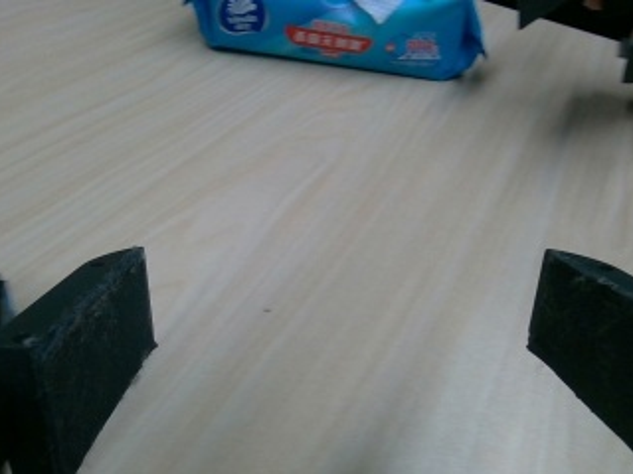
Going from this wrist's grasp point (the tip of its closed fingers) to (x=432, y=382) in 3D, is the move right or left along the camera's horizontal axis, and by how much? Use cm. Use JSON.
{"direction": "right", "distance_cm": 3.9}

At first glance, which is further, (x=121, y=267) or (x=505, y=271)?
(x=505, y=271)

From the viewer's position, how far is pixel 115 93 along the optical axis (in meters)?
0.274

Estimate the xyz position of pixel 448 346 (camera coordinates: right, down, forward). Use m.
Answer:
(0.054, 0.045, 0.179)

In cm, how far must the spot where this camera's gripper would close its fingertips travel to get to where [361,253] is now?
9.4

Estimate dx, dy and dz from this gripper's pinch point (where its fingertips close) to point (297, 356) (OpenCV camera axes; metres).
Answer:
(-0.013, 0.039, 0.054)

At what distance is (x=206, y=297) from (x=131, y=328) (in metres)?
0.101

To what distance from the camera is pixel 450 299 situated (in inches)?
7.65

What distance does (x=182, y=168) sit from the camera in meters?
0.232

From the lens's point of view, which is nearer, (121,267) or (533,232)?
(121,267)

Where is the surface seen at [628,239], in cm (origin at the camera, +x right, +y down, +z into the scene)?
(16.6, 0.2, 23.3)

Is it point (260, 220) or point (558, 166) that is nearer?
point (260, 220)

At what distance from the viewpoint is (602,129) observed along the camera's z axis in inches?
12.00

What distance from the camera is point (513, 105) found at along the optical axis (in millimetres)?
314

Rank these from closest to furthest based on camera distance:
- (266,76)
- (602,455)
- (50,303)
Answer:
(50,303) → (602,455) → (266,76)

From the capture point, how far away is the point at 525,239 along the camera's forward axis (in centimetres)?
22.4

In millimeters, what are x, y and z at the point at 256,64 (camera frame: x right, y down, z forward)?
(-45, -128, 315)

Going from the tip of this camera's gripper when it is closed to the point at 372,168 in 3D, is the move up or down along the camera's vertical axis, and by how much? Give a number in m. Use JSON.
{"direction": "up", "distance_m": 0.047}

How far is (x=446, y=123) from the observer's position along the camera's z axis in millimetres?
289

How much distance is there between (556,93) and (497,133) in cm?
8.8

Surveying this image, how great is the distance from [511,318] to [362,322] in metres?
0.067

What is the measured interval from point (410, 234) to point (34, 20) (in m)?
0.336

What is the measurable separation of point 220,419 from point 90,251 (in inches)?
3.88

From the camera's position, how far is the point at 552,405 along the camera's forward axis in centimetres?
16.6

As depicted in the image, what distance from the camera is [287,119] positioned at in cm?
27.3

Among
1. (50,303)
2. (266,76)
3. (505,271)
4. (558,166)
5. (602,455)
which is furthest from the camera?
(266,76)

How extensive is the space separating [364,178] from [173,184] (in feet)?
0.343
